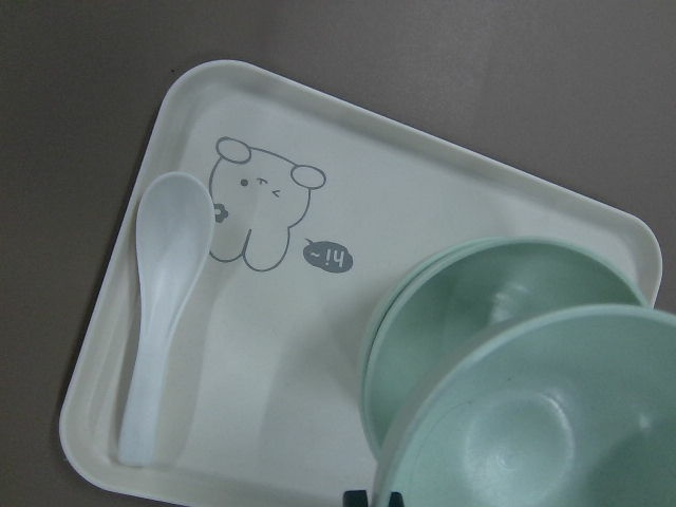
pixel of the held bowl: (549, 433)
